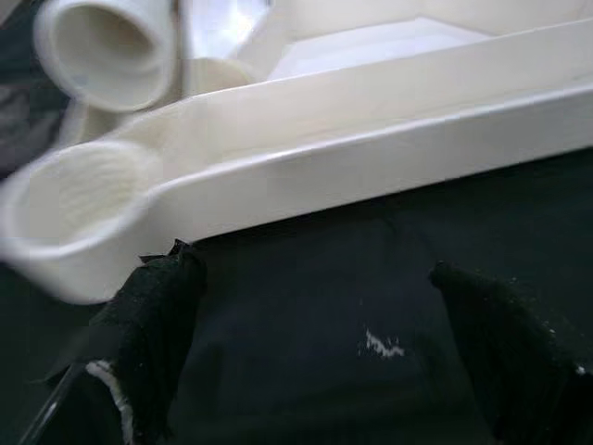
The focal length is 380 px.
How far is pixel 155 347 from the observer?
0.232 ft

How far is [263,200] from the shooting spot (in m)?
0.149

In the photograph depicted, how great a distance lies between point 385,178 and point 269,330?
0.255 feet

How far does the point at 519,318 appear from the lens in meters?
0.069

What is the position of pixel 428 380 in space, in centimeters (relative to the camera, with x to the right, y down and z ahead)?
(3.8, 4.6, 11.2)

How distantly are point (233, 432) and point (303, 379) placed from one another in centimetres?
2.5

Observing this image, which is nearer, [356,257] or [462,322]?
[462,322]

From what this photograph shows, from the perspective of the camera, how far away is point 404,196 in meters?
0.167

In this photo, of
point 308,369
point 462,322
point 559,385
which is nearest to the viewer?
point 559,385

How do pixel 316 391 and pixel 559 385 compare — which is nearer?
pixel 559 385

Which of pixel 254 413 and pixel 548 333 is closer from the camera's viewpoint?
pixel 548 333

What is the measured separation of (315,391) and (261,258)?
0.055 metres

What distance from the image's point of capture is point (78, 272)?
0.125 meters

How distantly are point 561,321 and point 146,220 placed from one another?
0.111 metres

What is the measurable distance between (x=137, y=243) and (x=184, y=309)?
48 millimetres

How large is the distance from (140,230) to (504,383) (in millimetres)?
107

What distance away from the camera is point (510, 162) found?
17.2 cm

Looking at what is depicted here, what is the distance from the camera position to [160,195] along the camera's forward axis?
0.121m

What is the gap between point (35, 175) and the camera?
0.439 feet

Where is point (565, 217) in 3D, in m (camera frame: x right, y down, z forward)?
(0.116, -0.003, 0.166)

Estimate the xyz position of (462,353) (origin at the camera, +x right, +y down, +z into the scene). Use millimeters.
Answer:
(38, 30, 88)

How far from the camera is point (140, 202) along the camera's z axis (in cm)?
12.0

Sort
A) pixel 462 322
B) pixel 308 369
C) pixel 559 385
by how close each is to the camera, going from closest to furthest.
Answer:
pixel 559 385 → pixel 462 322 → pixel 308 369
